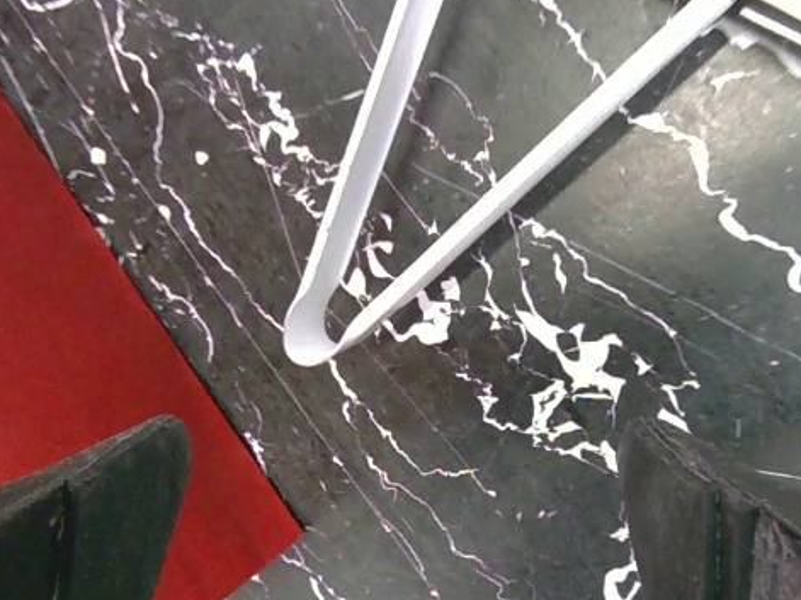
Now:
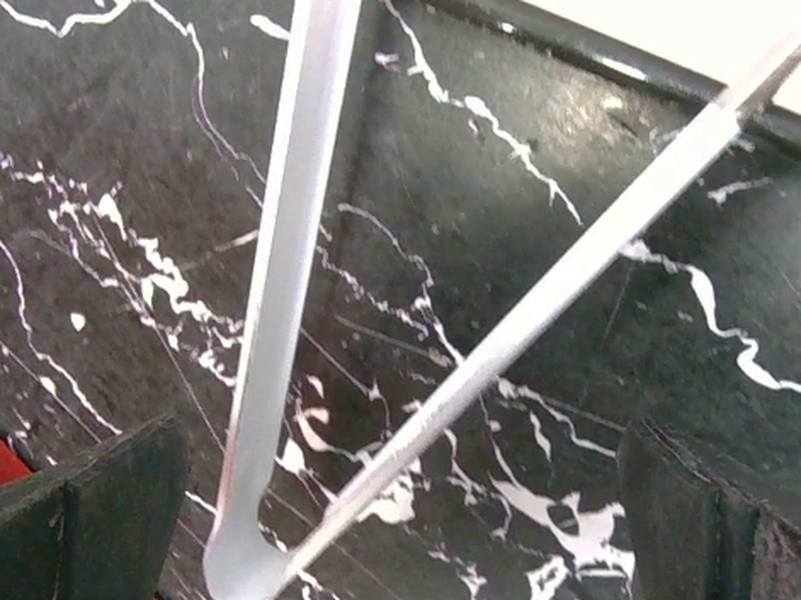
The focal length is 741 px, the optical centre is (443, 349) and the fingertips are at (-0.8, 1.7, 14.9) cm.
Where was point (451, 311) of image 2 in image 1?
[504, 164]
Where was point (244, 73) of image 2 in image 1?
out of view
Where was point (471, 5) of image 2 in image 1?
out of view
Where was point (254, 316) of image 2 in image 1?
[349, 153]
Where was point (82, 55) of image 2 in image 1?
out of view
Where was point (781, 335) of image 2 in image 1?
[754, 196]
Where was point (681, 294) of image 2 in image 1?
[681, 159]
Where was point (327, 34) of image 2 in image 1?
out of view
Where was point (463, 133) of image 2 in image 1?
[534, 22]
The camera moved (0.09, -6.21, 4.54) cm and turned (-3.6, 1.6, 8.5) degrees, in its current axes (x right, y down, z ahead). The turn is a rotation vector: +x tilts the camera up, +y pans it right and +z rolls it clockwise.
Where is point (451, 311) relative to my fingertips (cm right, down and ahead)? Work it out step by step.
In image 1: (504, 164)
Lens distortion: small
Corrected for the turn = (504, 164) rotated by (3.6, -1.6, -8.5) degrees = (452, 109)
Parallax in y = 109 − 311 = -202 px
Pixels from centre = 109 − 349 = -240 px
Depth = (focal length × move down − pixels from centre × move ahead) ÷ parallax = (741 × (-6.21) − (-240) × 4.54) ÷ (-202) = (-4601.61 − (-1089.6)) ÷ (-202) = -3512.01 ÷ (-202) = 17.4 cm
Right of the camera = (x − centre x) × depth ÷ focal length = (451 − 443) × 17.4 ÷ 741 = 0.2 cm
Down from the camera = (y − centre y) × depth ÷ focal length = (311 − 349) × 17.4 ÷ 741 = -0.9 cm
Offset = (right, down, depth) − fingertips = (0.2, -0.9, 17.4) − (-0.8, 1.7, 14.9) = (1.0, -2.6, 2.5) cm
Between the fingers? no
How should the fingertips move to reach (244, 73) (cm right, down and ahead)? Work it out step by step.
In image 1: out of view, so can't triangulate
Depth ≈ 16.9 cm
Right of the camera = (x − centre x) × depth ÷ focal length = (244 − 443) × 16.9 ÷ 741 = -4.5 cm
Down from the camera = (y − centre y) × depth ÷ focal length = (73 − 349) × 16.9 ÷ 741 = -6.3 cm
Offset = (right, down, depth) − fingertips = (-4.5, -6.3, 16.9) − (-0.8, 1.7, 14.9) = (-3.7, -8.0, 2.0) cm
Between the fingers? no
